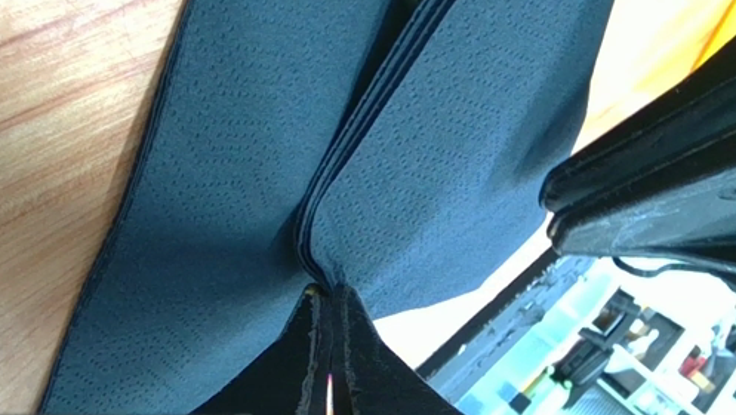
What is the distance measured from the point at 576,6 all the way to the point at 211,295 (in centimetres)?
10.3

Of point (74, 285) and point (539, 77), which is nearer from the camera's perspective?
point (74, 285)

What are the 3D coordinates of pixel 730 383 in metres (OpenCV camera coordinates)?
(2.269, 1.102, 4.077)

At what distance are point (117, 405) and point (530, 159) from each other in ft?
0.405

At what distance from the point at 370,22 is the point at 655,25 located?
0.194 metres

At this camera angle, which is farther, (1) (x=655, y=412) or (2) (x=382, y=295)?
(1) (x=655, y=412)

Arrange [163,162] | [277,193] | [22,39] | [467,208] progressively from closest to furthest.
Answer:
[22,39]
[163,162]
[277,193]
[467,208]

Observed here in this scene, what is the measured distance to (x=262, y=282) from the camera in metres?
0.133

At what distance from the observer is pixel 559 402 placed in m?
4.037

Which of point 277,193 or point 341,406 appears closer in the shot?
point 341,406

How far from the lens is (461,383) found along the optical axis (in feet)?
1.492

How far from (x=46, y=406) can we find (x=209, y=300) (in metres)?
0.034

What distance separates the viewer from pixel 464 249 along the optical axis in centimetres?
19.2

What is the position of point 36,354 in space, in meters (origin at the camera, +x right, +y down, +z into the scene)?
(-0.055, 0.024, 0.103)

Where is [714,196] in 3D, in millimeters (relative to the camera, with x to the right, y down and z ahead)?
(73, -2, 139)

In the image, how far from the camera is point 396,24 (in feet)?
0.376

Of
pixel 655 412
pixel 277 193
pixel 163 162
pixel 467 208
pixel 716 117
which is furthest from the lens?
pixel 655 412

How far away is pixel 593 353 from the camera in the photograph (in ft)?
13.482

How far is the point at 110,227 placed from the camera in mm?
97

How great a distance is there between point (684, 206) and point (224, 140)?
0.330ft

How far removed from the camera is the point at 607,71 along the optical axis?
250 mm

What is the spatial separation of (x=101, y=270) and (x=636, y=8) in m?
0.200

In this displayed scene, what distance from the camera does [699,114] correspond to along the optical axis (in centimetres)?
14.0
